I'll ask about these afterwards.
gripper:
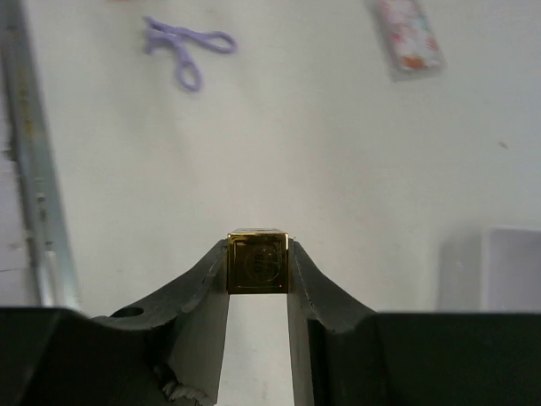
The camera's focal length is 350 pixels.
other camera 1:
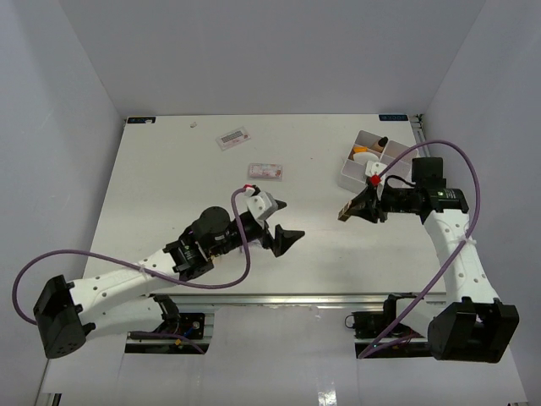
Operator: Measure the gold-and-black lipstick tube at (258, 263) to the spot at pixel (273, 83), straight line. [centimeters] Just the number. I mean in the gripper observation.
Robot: 31.1
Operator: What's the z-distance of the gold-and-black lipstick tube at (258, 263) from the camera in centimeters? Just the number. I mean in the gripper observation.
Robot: 12.9
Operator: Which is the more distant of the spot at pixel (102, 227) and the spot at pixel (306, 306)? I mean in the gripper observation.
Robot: spot at pixel (102, 227)
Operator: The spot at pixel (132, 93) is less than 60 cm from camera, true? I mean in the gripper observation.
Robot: Yes
